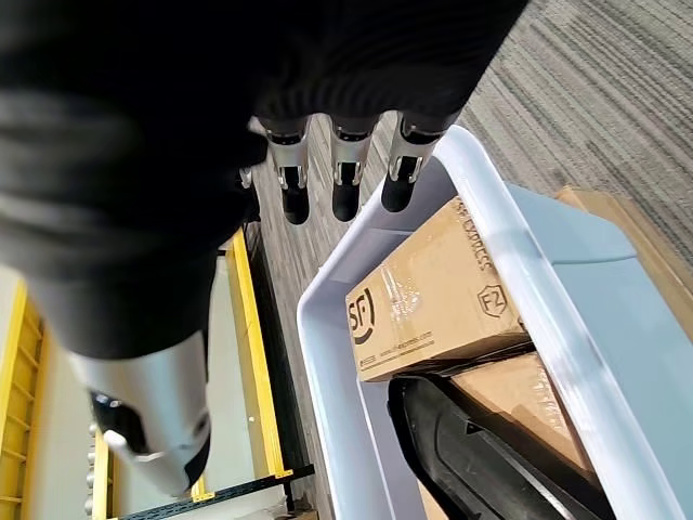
What is the distance between the camera and the spot at (92,434)? Measure in centimetres. Digits only. 146.0
How far off is the spot at (458,378) from the spot at (92,434)? Measure in centimetres. Digits only. 171.0
Give me the depth of the spot at (458,378). Measure in centimetres. Digits only. 31.2
Work out how much farther the spot at (560,155) lies from the camera than the spot at (599,243) does. Measure in centimetres. Digits only. 21.9
